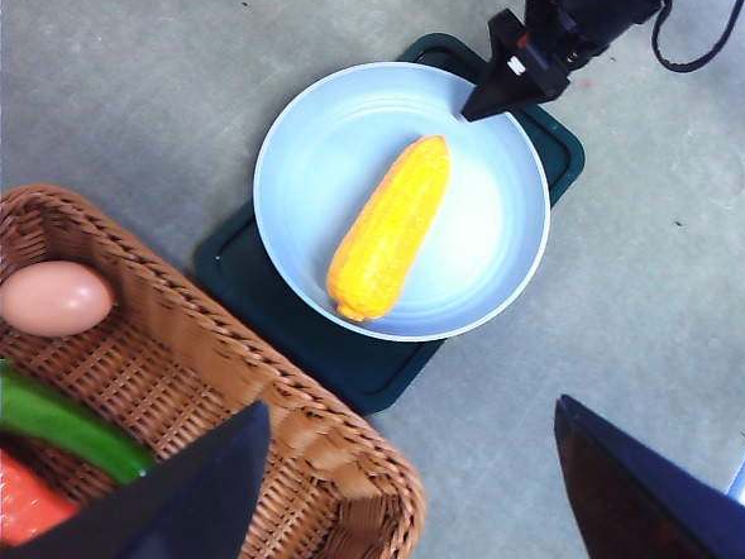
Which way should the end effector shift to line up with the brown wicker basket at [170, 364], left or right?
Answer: Aligning the TCP with the brown wicker basket requires a shift to the left.
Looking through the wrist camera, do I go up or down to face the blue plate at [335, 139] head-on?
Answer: The gripper, to aim squarely at the blue plate, must move in the image up.
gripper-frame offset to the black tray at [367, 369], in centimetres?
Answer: In the end effector's own frame, reaching the black tray at [367, 369] takes a move of 3.2 cm to the left, 12.1 cm down and 23.0 cm forward.
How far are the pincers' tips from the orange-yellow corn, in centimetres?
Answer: Measured at the fingertips, my distance to the orange-yellow corn is 24.6 cm.
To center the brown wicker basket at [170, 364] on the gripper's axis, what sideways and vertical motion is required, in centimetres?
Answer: Aligning the claw with the brown wicker basket at [170, 364] in the gripper's own frame takes 15.3 cm to the left and 10.6 cm down.
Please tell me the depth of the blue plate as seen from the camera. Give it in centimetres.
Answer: The distance between the lens and the blue plate is 42.3 cm.
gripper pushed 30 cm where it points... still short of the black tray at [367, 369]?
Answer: No.
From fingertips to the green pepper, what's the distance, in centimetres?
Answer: Distance from the fingertips to the green pepper: 28.1 cm.
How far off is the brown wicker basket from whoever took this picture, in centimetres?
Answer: The estimated depth of the brown wicker basket from the camera is 35.9 cm.
